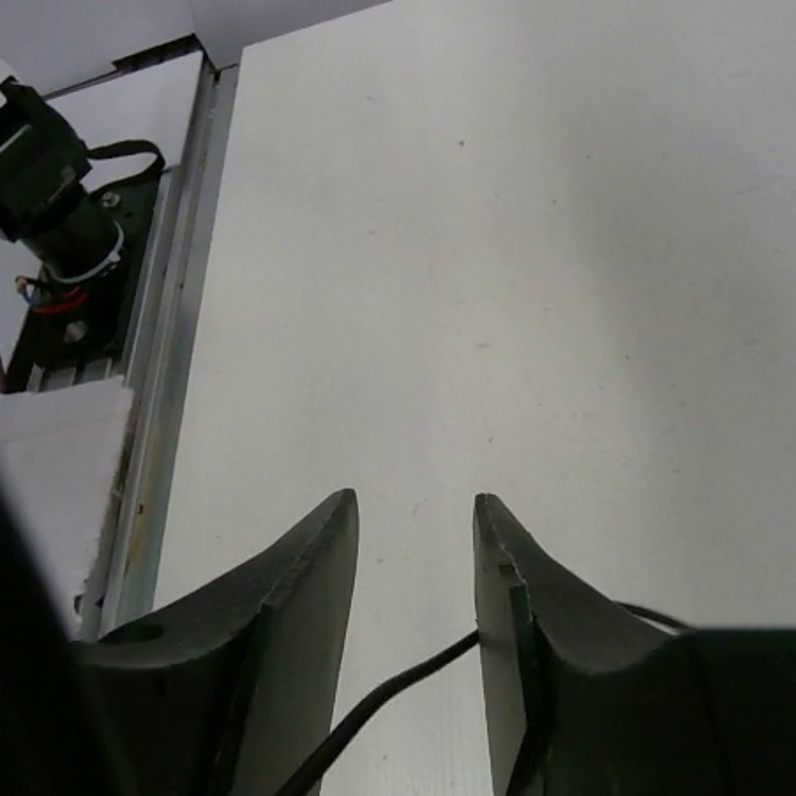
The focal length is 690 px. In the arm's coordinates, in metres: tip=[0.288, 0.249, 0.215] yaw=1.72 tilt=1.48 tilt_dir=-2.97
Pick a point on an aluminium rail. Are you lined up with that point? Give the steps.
Aluminium rail: at (170, 353)
Going straight down, the gripper lands at: (524, 710)
Offset right in the picture ≈ -0.243 m
Offset up in the picture ≈ 0.254 m
Picture right, in the arm's axes = (cos(yaw), sin(yaw)) = (cos(1.72), sin(1.72)) = (-0.149, 0.989)
Picture up, in the arm's axes = (-sin(yaw), cos(yaw)) = (-0.989, -0.149)
Move = offset right × picture right + offset up × picture up = -0.243 × (-0.149, 0.989) + 0.254 × (-0.989, -0.149) = (-0.215, -0.278) m
Target = tip + move = (0.288, 0.249) + (-0.215, -0.278) = (0.073, -0.029) m
Distance to move = √((-0.215)² + (-0.278)²) = 0.351 m
Lined up (within 0.02 m)? 0.351 ≥ 0.02, so no
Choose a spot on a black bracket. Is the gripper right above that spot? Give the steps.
Black bracket: at (29, 159)
Going straight down, the gripper lands at: (524, 710)
Offset right in the picture ≈ -0.294 m
Offset up in the picture ≈ 0.328 m
Picture right, in the arm's axes = (cos(yaw), sin(yaw)) = (cos(1.72), sin(1.72)) = (-0.149, 0.989)
Picture up, in the arm's axes = (-sin(yaw), cos(yaw)) = (-0.989, -0.149)
Move = offset right × picture right + offset up × picture up = -0.294 × (-0.149, 0.989) + 0.328 × (-0.989, -0.149) = (-0.281, -0.340) m
Target = tip + move = (0.288, 0.249) + (-0.281, -0.340) = (0.007, -0.091) m
Distance to move = √((-0.281)² + (-0.340)²) = 0.441 m
Lined up (within 0.02 m)? 0.441 ≥ 0.02, so no
